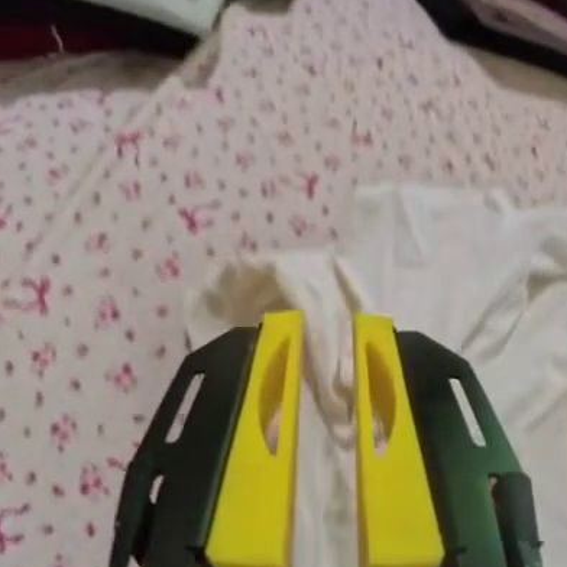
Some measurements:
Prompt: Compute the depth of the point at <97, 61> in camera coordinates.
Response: Roughly 315 millimeters

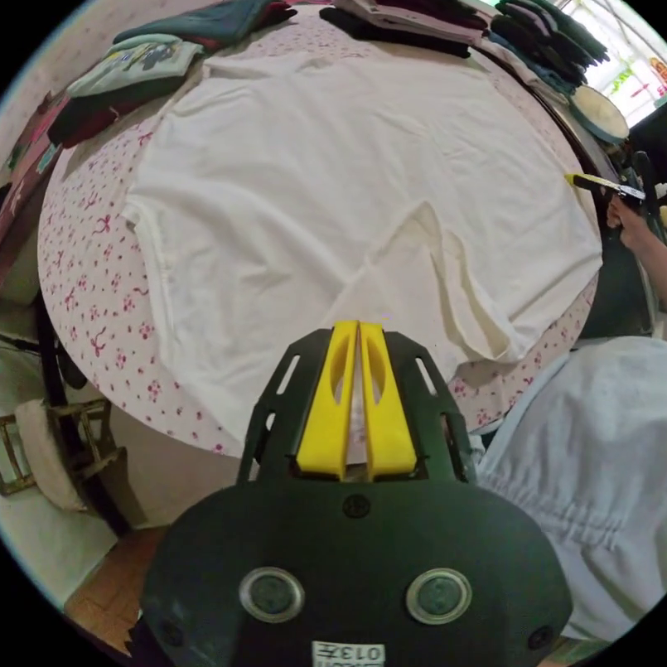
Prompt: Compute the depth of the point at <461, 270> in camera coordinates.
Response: Roughly 185 millimeters

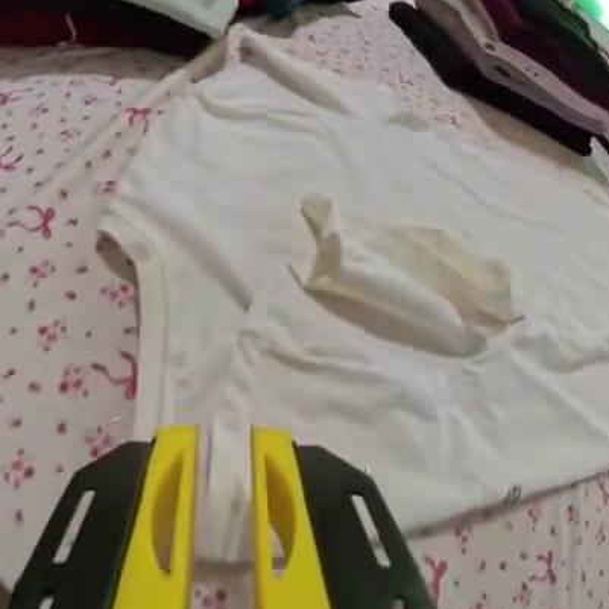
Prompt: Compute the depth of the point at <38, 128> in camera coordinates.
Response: Roughly 268 millimeters

